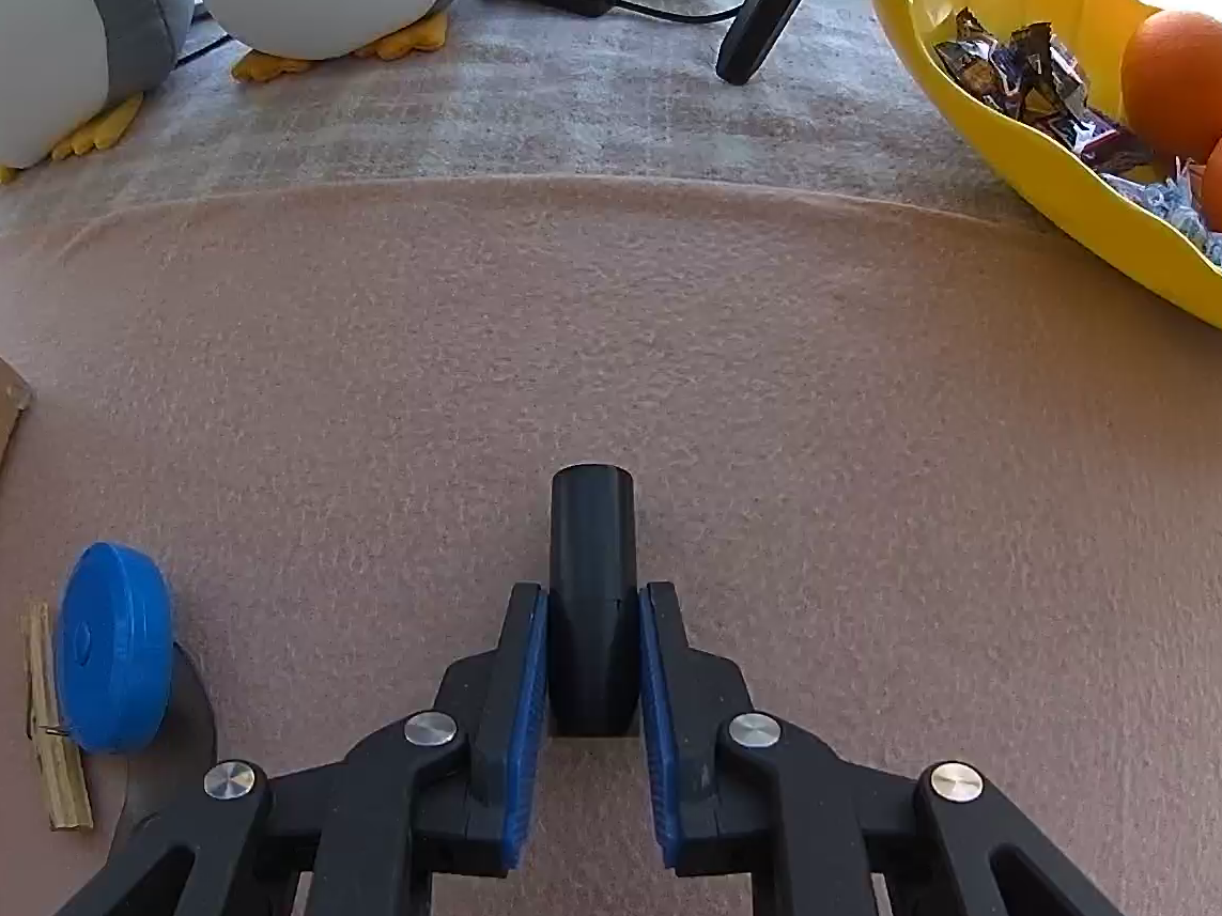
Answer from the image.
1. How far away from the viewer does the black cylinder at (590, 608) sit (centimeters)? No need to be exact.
The distance between the lens and the black cylinder at (590, 608) is 11 centimeters.
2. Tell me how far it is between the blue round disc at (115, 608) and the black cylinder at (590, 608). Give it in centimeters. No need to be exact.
Measured in 3D, the distance from the blue round disc at (115, 608) to the black cylinder at (590, 608) is 10 centimeters.
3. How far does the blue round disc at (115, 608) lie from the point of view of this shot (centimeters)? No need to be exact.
The blue round disc at (115, 608) has a depth from the camera of 11 centimeters.
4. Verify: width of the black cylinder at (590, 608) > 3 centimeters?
No
